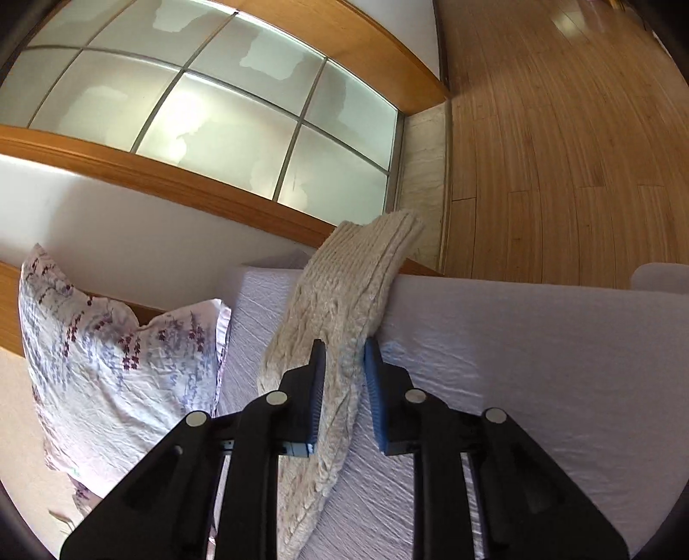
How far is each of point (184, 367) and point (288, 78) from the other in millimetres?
1202

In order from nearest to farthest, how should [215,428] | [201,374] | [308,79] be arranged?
1. [215,428]
2. [201,374]
3. [308,79]

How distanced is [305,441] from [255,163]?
1.007 metres

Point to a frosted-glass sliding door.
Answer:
(215,108)

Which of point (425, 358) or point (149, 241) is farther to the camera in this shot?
point (149, 241)

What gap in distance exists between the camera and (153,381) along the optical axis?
24.2 centimetres

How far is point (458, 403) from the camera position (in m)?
0.088

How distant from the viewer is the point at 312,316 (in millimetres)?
152

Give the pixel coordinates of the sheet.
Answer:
(538, 366)

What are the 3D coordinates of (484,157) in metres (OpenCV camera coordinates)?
(0.585, -0.511, 0.906)

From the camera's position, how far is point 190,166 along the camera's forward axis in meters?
0.745

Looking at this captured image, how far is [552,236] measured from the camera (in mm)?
644

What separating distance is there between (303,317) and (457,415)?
11.0cm

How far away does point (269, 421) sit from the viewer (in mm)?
62

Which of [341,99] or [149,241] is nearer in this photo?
[149,241]

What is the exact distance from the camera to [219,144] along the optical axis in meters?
0.799

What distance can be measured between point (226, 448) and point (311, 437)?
0.082 ft

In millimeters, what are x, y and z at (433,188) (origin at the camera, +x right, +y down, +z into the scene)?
(400, -413, 1092)

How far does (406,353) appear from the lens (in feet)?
0.379
